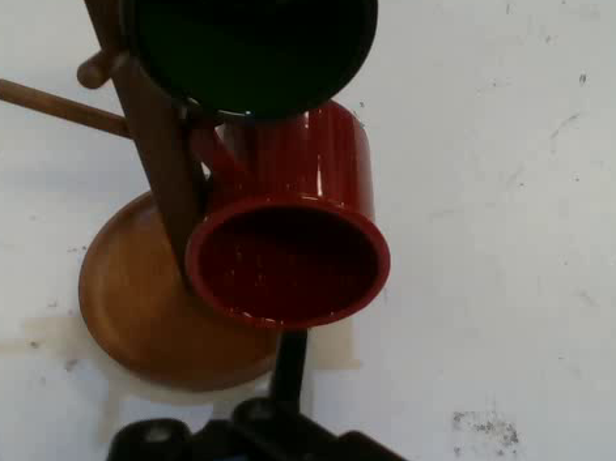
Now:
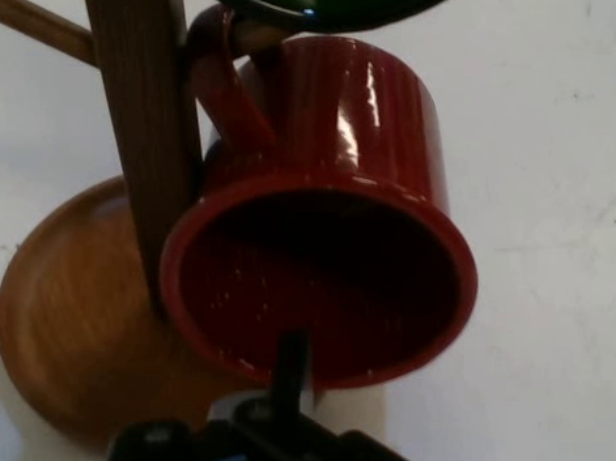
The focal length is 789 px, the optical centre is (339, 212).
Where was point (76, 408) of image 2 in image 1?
[141, 356]
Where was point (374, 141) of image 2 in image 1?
[314, 169]
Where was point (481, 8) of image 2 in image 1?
[421, 14]
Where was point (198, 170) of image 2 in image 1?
[202, 194]
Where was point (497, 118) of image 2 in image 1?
[433, 110]
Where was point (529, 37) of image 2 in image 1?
[459, 36]
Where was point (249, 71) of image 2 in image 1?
[229, 124]
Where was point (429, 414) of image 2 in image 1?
[383, 339]
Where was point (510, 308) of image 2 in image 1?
[440, 259]
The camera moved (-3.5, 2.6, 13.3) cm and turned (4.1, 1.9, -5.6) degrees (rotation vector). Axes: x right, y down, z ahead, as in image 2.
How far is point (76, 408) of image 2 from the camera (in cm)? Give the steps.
Match in image 1: (141, 356)
Lens distortion: small
Corrected for the turn = (141, 356) rotated by (-4.1, -1.9, 5.6) degrees = (93, 395)
Disparity in x = 93 - 76 = 17 px
Pixels from centre = 93 - 339 = -246 px
Depth = (focal length × move right - pixels from centre × move ahead) / disparity = (789 × (-3.5) - (-246) × 13.3) / 17 = (-2761.5 - (-3271.8)) / 17 = 510.3 / 17 = 30.0 cm
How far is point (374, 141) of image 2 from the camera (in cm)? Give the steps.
Match in image 1: (314, 169)
Lens distortion: small
Corrected for the turn = (314, 169) rotated by (-4.1, -1.9, 5.6) degrees = (289, 222)
Disparity in x = 289 - 374 = -85 px
Pixels from centre = 289 - 339 = -50 px
Depth = (focal length × move right - pixels from centre × move ahead) / disparity = (789 × (-3.5) - (-50) × 13.3) / (-85) = (-2761.5 - (-665)) / (-85) = -2096.5 / (-85) = 24.7 cm
